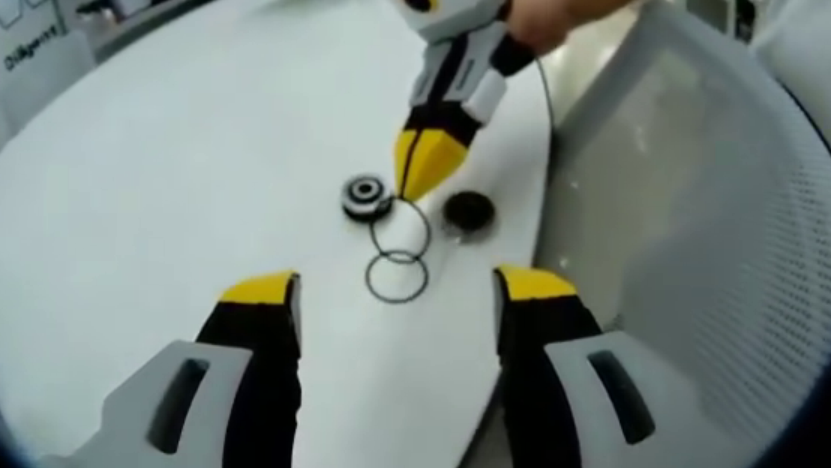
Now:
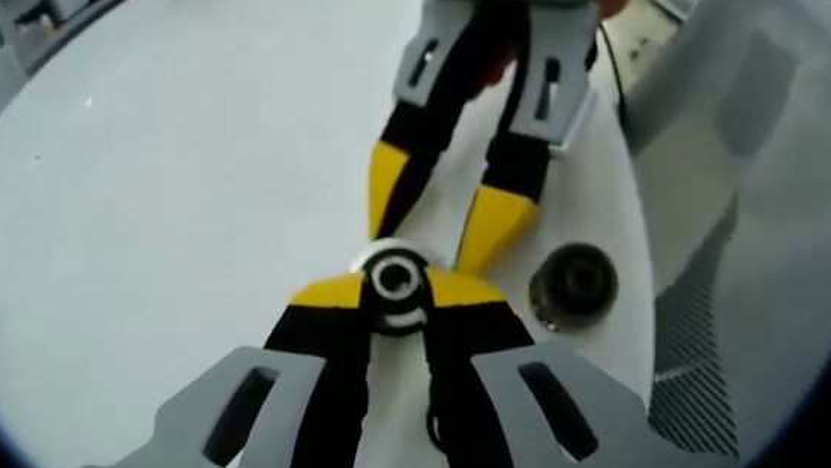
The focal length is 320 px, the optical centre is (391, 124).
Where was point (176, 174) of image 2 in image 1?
[249, 138]
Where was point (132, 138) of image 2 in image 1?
[216, 116]
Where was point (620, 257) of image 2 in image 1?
[514, 211]
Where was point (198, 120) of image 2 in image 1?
[266, 109]
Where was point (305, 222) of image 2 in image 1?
[326, 166]
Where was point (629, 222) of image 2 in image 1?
[529, 194]
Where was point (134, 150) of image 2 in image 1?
[217, 123]
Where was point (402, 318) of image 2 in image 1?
[365, 207]
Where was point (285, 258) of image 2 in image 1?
[312, 183]
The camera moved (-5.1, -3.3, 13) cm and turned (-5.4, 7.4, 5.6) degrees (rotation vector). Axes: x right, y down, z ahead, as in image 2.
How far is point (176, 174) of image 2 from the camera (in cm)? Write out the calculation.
In image 1: (249, 138)
Lens distortion: too large to triangulate
Depth ~ 18.9 cm
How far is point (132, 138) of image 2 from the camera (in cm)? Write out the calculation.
In image 1: (216, 116)
Lens distortion: too large to triangulate
Depth ~ 22.0 cm
